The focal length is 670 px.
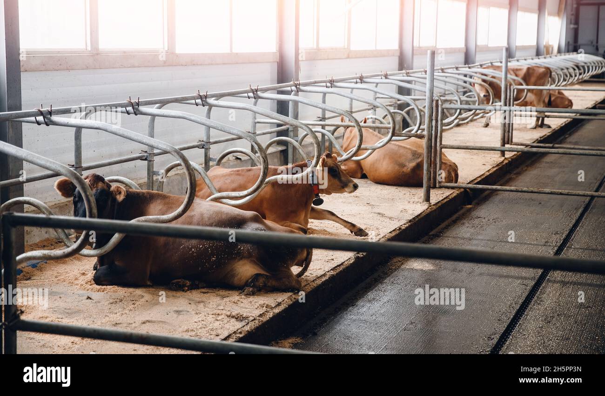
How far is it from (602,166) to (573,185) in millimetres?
1924

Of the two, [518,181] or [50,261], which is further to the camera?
[518,181]

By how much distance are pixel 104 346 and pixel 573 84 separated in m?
23.6

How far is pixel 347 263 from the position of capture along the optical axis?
5.04 metres

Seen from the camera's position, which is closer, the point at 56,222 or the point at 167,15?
the point at 56,222

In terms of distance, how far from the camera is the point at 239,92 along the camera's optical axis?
6457 millimetres

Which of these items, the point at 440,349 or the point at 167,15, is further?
the point at 167,15

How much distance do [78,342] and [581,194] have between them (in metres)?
5.00

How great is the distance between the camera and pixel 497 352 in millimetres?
3934

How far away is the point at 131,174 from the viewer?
6.78m

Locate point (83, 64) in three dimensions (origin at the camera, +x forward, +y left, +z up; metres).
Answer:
(6.04, 1.97, 1.19)

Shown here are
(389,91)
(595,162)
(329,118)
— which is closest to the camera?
(329,118)

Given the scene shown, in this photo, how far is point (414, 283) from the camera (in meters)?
5.14

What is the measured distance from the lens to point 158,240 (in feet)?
14.0

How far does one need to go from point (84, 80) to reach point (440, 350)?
404 centimetres

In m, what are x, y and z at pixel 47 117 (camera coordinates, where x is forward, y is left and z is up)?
(4.39, 1.66, 0.53)

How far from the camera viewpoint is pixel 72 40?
6004 millimetres

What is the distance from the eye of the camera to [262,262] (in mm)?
4363

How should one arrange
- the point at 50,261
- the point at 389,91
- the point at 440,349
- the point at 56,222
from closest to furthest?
the point at 56,222, the point at 440,349, the point at 50,261, the point at 389,91

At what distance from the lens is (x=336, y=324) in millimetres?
4344

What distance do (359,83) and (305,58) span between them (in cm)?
166

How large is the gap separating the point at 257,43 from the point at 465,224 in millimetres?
3925

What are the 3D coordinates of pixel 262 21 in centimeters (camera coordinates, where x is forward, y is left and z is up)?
(917, 54, 240)
